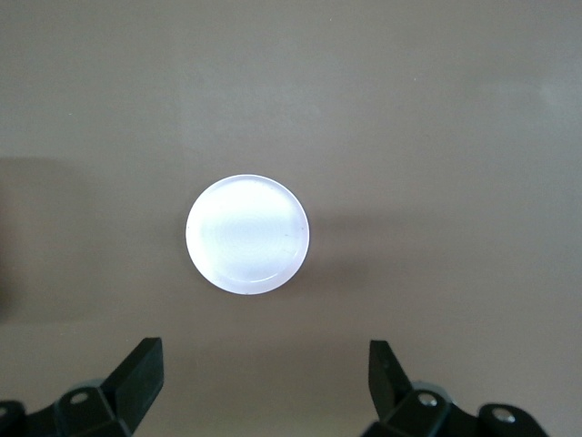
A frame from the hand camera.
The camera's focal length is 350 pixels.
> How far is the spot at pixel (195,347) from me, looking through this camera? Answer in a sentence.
I'd estimate 57.4 cm.
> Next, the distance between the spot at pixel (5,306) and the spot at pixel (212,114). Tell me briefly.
Close to 44.5 cm.
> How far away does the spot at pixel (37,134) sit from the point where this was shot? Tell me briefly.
About 50.7 cm from the camera.
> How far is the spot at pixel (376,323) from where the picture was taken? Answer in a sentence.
I'd say 58.1 cm.
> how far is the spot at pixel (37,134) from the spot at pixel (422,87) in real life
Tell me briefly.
Close to 56.9 cm.
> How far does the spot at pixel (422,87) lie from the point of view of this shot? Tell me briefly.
Somewhere near 52.1 cm.
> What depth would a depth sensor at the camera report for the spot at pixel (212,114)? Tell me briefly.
Depth: 51.4 cm.
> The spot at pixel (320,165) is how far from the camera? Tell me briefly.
53.4 cm or so.
